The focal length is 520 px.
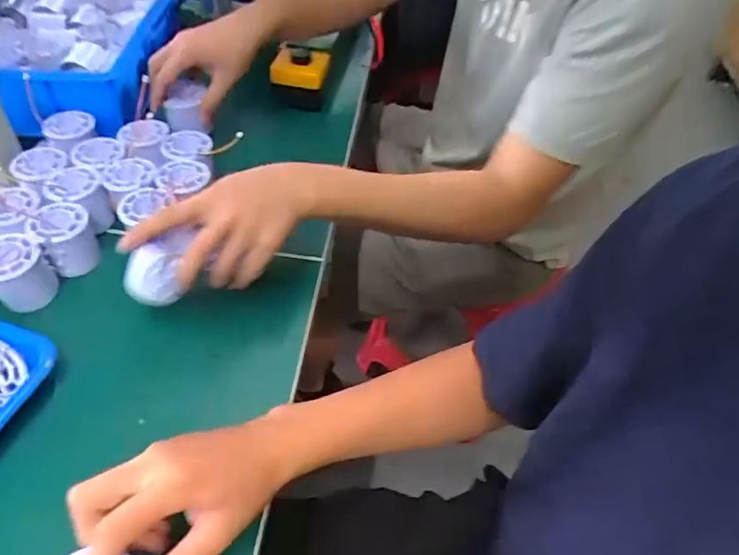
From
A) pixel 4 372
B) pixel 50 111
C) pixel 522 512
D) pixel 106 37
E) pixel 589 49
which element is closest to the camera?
pixel 522 512

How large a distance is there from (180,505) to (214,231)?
228 millimetres

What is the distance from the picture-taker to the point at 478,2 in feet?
2.306

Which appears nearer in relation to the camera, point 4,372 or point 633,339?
point 633,339

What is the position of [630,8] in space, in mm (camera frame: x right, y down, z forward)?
(233, -241, 504)

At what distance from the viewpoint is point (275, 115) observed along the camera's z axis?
0.798 m

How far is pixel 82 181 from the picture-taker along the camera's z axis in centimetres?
52.1

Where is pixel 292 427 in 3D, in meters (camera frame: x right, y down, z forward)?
(-0.055, 0.107, 0.364)

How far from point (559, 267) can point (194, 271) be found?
624 mm

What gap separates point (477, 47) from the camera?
70.3 centimetres

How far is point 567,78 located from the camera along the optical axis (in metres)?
0.541

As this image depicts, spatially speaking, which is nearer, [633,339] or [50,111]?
[633,339]

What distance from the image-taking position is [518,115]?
1.852ft

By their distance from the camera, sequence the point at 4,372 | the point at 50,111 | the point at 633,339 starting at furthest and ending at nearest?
the point at 50,111, the point at 4,372, the point at 633,339

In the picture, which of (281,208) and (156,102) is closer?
(281,208)

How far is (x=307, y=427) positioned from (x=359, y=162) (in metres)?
1.037

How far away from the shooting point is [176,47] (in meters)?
0.803

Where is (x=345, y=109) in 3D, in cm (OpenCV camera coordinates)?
(-4.7, -31.2, 98.9)

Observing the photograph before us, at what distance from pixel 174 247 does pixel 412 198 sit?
246 mm

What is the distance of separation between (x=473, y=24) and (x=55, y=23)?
24.78 inches

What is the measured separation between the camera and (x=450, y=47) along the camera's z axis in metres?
0.804

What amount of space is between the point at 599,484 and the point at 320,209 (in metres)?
0.319

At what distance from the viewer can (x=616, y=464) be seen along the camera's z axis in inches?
11.14
